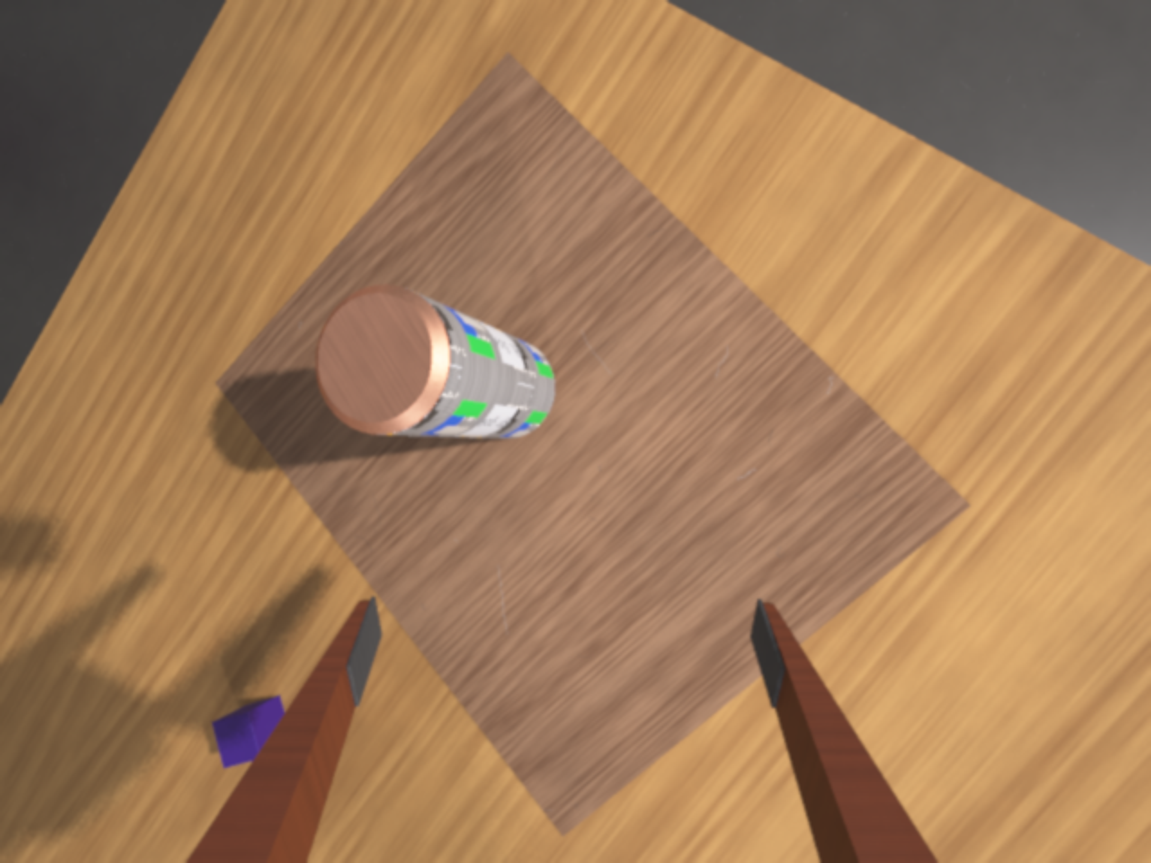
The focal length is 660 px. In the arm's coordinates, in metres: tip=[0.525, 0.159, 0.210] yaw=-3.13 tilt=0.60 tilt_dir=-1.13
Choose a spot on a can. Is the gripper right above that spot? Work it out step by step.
Can: at (428, 369)
Spot straight below the gripper: (677, 514)
Offset right in the image ≈ -0.070 m
Offset up in the image ≈ 0.060 m
Image right, in the arm's axes = (cos(yaw), sin(yaw)) = (cos(-3.13), sin(-3.13)) = (-1.000, -0.012)
Image up, in the arm's axes = (-sin(yaw), cos(yaw)) = (0.012, -1.000)
Move = offset right × image right + offset up × image up = -0.070 × (-1.000, -0.012) + 0.060 × (0.012, -1.000) = (0.071, -0.059) m
New position = tip + move = (0.525, 0.159) + (0.071, -0.059) = (0.596, 0.100) m
Distance to move = √(0.071² + (-0.059)²) = 0.092 m
Lined up (within 0.02 m)? 0.092 ≥ 0.02, so no
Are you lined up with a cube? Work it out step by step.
Cube: at (247, 730)
Spot straight below the gripper: (677, 514)
Offset right in the image ≈ -0.234 m
Offset up in the image ≈ -0.126 m
Image right, in the arm's axes = (cos(yaw), sin(yaw)) = (cos(-3.13), sin(-3.13)) = (-1.000, -0.012)
Image up, in the arm's axes = (-sin(yaw), cos(yaw)) = (0.012, -1.000)
Move = offset right × image right + offset up × image up = -0.234 × (-1.000, -0.012) + (-0.126) × (0.012, -1.000) = (0.232, 0.129) m
New position = tip + move = (0.525, 0.159) + (0.232, 0.129) = (0.757, 0.288) m
Distance to move = √(0.232² + 0.129²) = 0.265 m
Lined up (within 0.02 m)? 0.265 ≥ 0.02, so no
